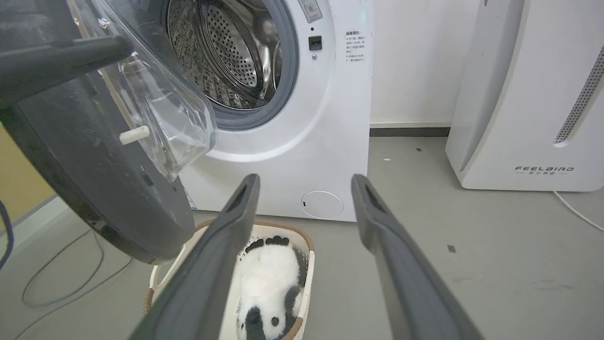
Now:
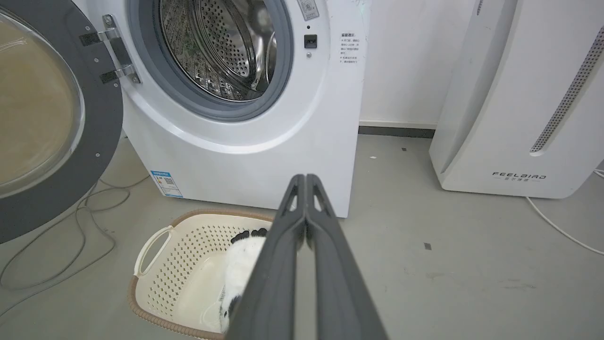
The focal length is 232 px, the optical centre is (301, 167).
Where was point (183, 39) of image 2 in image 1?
[191, 54]
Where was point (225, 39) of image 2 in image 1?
[232, 52]
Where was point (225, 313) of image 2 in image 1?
[242, 325]
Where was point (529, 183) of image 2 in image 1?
[556, 176]
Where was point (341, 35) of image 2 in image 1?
[346, 33]
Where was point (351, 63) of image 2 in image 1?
[358, 61]
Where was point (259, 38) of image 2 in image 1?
[265, 47]
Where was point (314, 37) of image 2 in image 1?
[318, 38]
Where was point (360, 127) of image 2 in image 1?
[371, 130]
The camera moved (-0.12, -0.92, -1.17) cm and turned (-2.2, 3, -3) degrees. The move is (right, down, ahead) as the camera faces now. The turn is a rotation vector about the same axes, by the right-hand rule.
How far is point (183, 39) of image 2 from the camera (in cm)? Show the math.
Match in image 1: (191, 54)
Lens distortion: small
Corrected for the turn = (191, 54) rotated by (2.2, -3, 3) degrees = (180, 33)
Disparity in y = 33 - 39 = -6 px, too small to triangulate
Depth by eye: about 73.7 cm
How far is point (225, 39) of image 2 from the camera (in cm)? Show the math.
Match in image 1: (232, 52)
Lens distortion: small
Corrected for the turn = (232, 52) rotated by (2.2, -3, 3) degrees = (224, 35)
Disparity in y = 35 - 39 = -4 px, too small to triangulate
Depth by eye: about 79.9 cm
